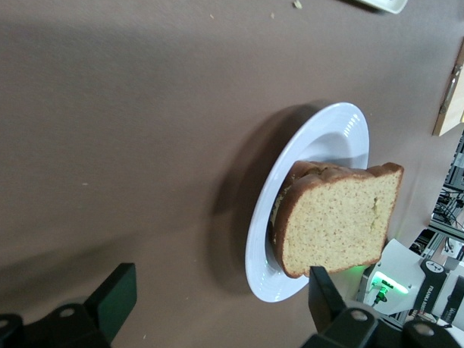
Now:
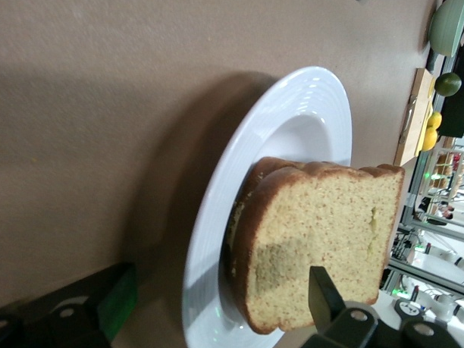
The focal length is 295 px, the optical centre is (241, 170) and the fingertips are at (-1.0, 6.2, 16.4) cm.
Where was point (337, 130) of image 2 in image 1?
[355, 138]
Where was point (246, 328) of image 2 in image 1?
[282, 274]
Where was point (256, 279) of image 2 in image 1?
[289, 246]
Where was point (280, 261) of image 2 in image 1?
[304, 235]
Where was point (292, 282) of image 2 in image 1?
[312, 247]
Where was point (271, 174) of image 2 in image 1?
[299, 181]
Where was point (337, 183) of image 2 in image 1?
[345, 184]
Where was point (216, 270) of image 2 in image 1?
[264, 238]
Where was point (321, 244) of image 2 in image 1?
[333, 224]
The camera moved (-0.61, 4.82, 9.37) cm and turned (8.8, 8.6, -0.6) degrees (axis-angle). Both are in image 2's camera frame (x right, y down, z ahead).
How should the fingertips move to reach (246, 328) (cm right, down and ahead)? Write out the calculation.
Same point in image 1: (282, 274)
Lens distortion: small
Corrected for the turn = (282, 274) rotated by (-8.8, -8.6, 0.6) degrees = (237, 327)
Disparity in x = 237 - 246 = -9 px, too small to triangulate
Depth ~ 20.8 cm
Right of the camera = (x - centre x) * depth / focal length = (246 - 241) * 20.8 / 295 = 0.4 cm
Down from the camera = (y - centre y) * depth / focal length = (328 - 170) * 20.8 / 295 = 11.1 cm
From the fingertips = (right, down, depth) - fingertips = (0.4, 11.1, 20.8) - (-1.0, 6.2, 16.4) = (1.4, 4.9, 4.4) cm
Between the fingers? no
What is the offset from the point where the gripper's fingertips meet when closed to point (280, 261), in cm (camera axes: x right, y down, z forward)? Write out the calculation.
Same point in image 1: (304, 235)
Lens distortion: small
Corrected for the turn = (304, 235) rotated by (-8.8, -8.6, 0.6) degrees = (260, 283)
Disparity in y = 283 - 261 = 22 px
Pixels from centre = 283 - 170 = 113 px
Depth = (focal length * move down - pixels from centre * move ahead) / disparity = (295 * 4.82 - 113 * 9.37) / 22 = (1421.9 - 1058.81) / 22 = 363.09 / 22 = 16.5 cm
Right of the camera = (x - centre x) * depth / focal length = (280 - 241) * 16.5 / 295 = 2.2 cm
Down from the camera = (y - centre y) * depth / focal length = (261 - 170) * 16.5 / 295 = 5.1 cm
From the fingertips = (right, down, depth) - fingertips = (2.2, 5.1, 16.5) - (-1.0, 6.2, 16.4) = (3.2, -1.1, 0.1) cm
Between the fingers? maybe
